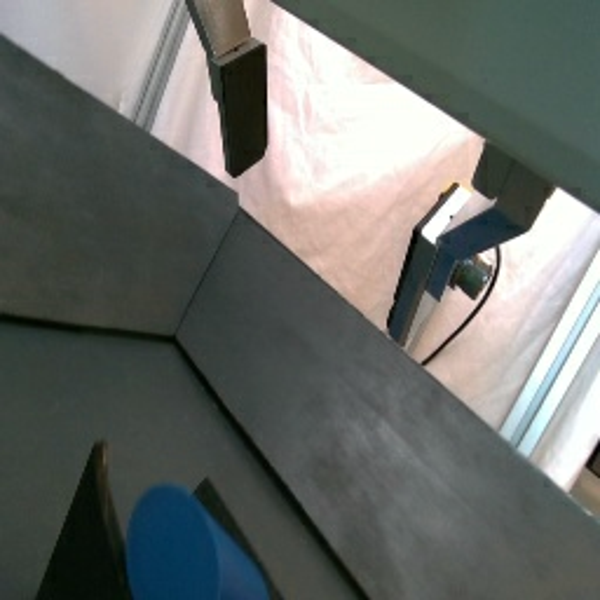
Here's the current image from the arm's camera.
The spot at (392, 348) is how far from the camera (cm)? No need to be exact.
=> 47 centimetres
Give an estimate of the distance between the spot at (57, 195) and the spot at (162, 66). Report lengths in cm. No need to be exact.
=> 63 centimetres
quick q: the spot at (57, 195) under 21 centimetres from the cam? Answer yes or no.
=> No
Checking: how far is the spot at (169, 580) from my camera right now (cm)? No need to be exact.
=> 15 centimetres
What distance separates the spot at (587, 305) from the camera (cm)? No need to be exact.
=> 44 centimetres
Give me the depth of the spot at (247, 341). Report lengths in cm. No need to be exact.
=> 47 centimetres
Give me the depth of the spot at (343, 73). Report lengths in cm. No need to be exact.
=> 66 centimetres
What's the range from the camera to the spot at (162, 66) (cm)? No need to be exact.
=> 89 centimetres
